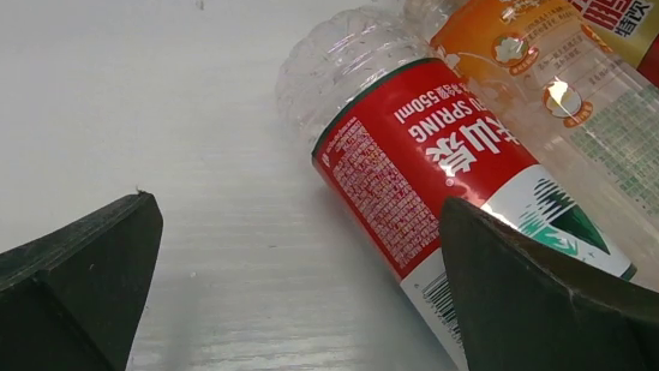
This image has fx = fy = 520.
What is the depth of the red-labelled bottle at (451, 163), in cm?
17.0
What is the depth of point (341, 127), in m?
0.176
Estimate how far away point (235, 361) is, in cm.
18.4
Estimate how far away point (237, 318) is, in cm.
19.2
